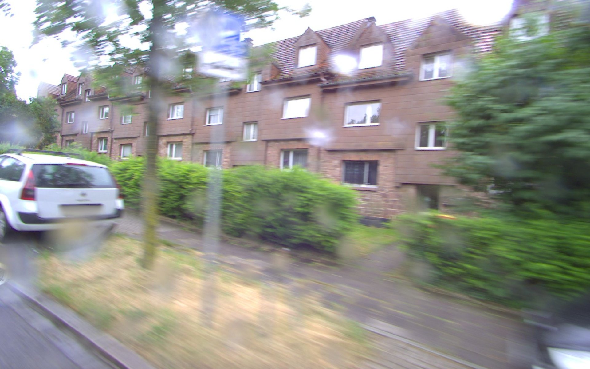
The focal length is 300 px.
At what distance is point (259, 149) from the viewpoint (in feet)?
55.1

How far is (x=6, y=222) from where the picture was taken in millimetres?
4862

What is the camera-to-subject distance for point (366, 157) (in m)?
13.8

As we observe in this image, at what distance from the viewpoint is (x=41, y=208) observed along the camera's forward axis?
4868 millimetres

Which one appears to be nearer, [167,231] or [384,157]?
[167,231]

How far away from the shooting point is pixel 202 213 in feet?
26.6

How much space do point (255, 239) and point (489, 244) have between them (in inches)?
182

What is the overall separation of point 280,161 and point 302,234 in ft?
33.6

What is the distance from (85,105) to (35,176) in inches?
1104

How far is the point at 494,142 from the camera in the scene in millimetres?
4935

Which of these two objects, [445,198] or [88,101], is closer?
[445,198]

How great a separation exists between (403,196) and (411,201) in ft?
1.25

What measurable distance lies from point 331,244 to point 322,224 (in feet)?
1.36

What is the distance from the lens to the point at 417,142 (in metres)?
12.6

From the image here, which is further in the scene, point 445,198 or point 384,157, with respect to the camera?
point 384,157

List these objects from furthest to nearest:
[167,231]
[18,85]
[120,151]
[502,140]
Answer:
[120,151]
[18,85]
[167,231]
[502,140]

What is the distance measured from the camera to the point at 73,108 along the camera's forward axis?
28.6 m

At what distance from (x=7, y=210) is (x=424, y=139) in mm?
14828

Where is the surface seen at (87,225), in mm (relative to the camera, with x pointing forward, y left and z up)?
(5233, 3614, -537)

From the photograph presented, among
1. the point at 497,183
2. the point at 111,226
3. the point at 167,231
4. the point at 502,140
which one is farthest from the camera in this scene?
the point at 167,231

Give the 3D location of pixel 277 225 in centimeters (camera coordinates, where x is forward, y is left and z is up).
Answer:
(656, 40, -68)

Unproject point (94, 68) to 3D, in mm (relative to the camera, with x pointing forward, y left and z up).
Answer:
(3820, 2548, 1503)

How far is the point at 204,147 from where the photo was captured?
1932 cm
